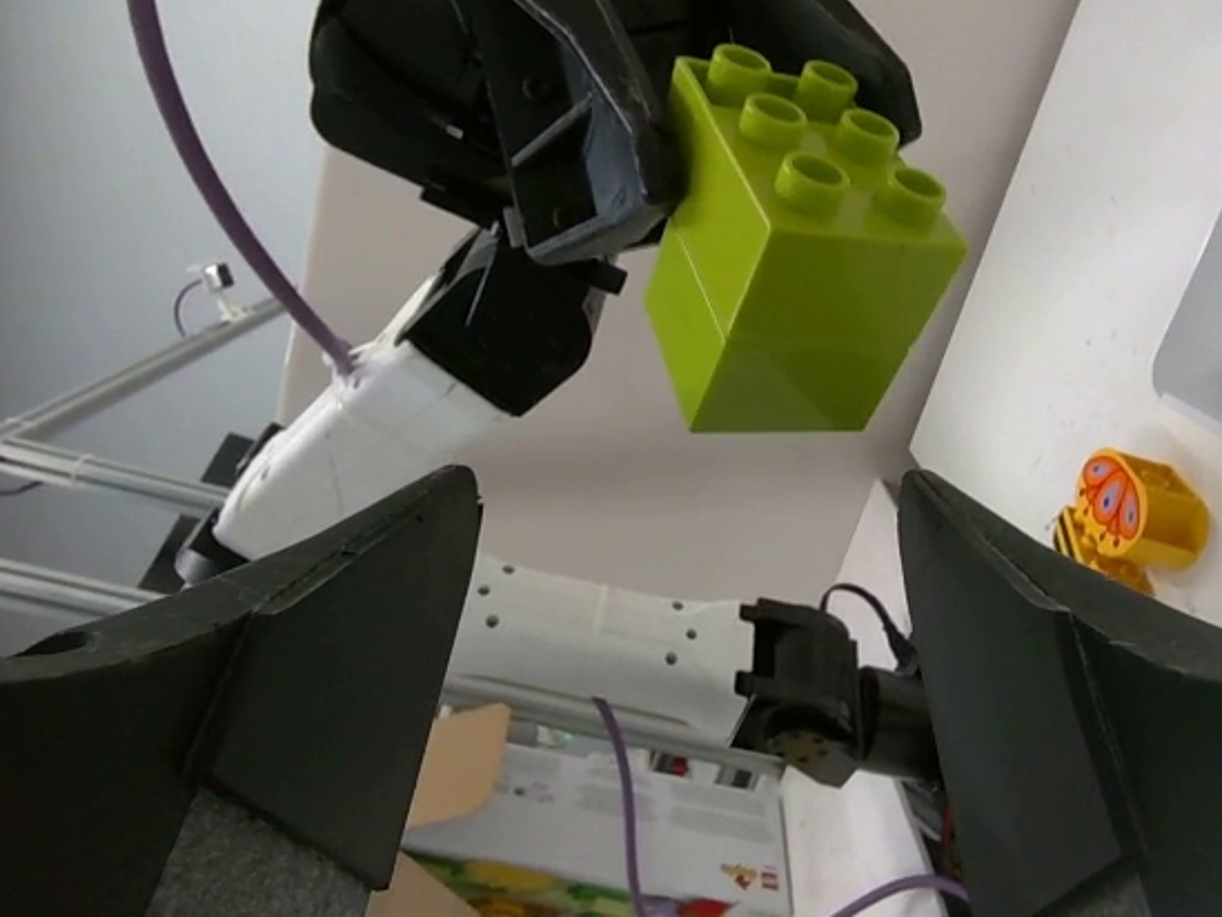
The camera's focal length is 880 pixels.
the lime green lego @ (811, 250) z distance from camera (mm) = 112
the lime green lego @ (811, 250) width estimate (mm) = 45
